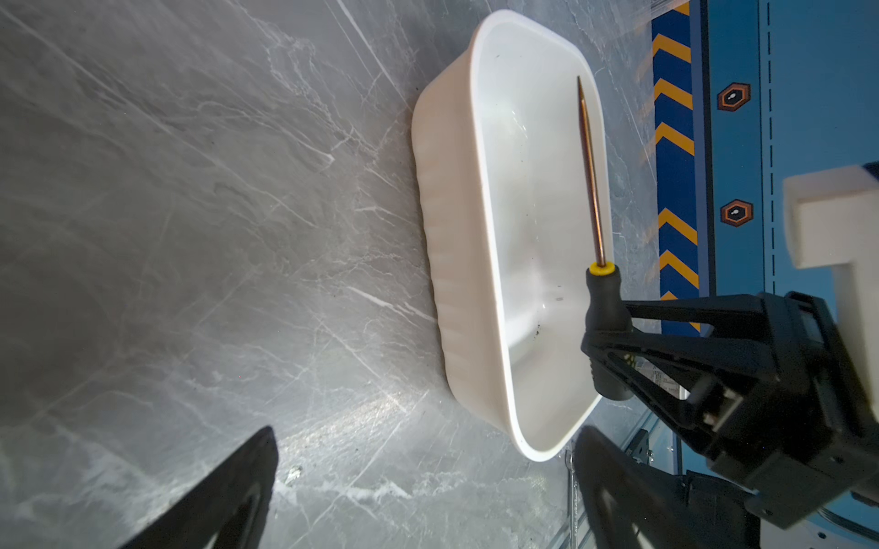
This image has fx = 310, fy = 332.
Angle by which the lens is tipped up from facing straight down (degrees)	43
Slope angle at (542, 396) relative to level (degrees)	83
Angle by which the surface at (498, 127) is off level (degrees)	4
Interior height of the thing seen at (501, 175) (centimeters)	6.3
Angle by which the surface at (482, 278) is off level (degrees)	79
